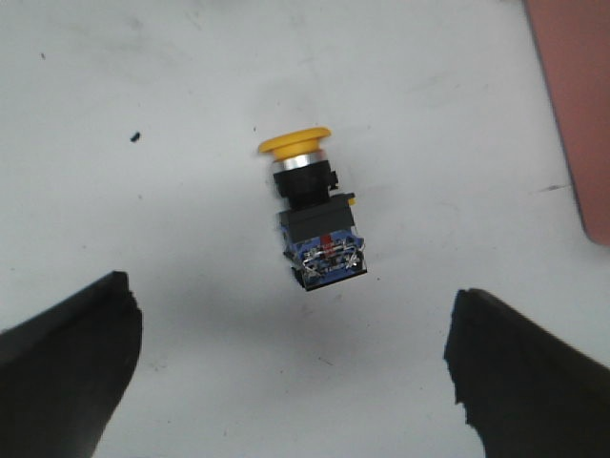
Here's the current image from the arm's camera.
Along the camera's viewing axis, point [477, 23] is 26.6 cm out.
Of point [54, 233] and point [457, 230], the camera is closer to point [54, 233].
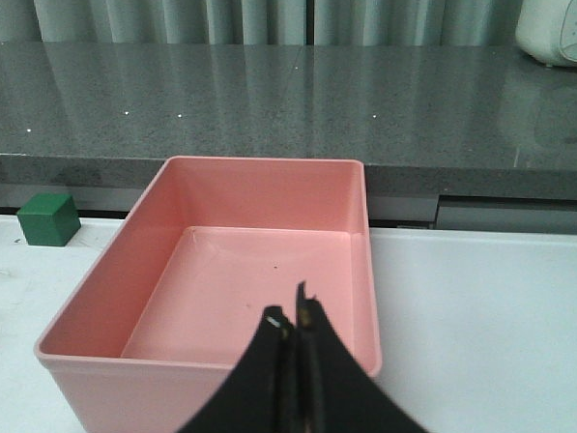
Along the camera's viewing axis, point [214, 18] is 111.7 cm out.
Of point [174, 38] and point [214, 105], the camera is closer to point [214, 105].
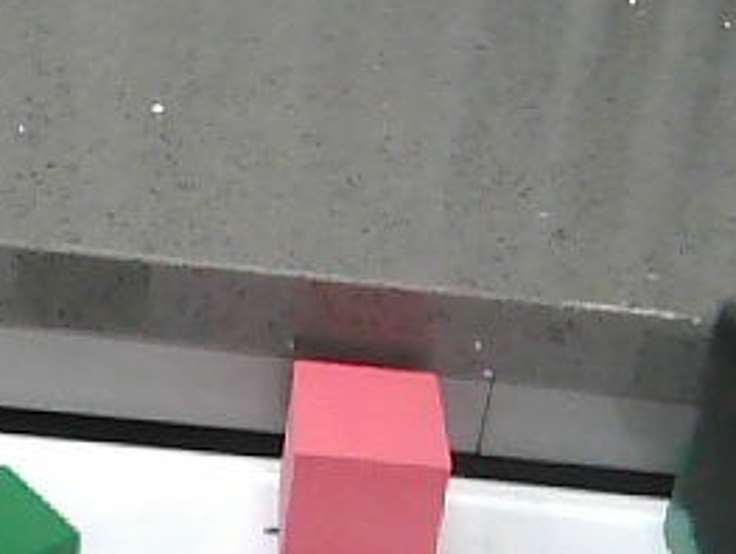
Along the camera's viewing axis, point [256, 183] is 63.5 cm out.
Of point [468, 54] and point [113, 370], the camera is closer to point [113, 370].
